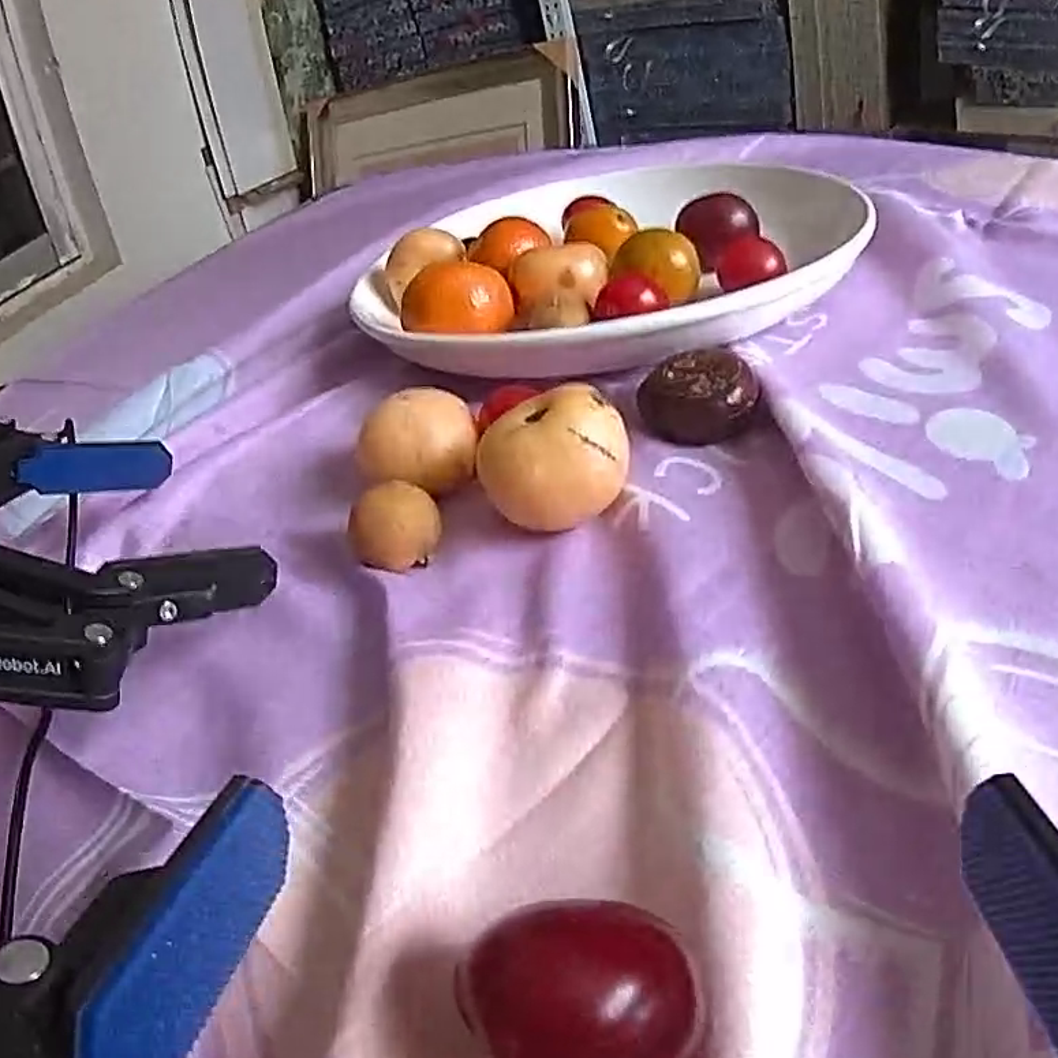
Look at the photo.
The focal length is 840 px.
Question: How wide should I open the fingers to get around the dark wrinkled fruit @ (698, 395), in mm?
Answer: roughly 43 mm

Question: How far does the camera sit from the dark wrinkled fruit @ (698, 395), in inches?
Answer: roughly 10.9 in

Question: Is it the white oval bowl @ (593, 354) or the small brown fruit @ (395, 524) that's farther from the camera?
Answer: the white oval bowl

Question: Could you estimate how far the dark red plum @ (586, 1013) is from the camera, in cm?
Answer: roughly 11.3 cm

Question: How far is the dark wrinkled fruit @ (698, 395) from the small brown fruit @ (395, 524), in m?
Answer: roughly 0.108 m

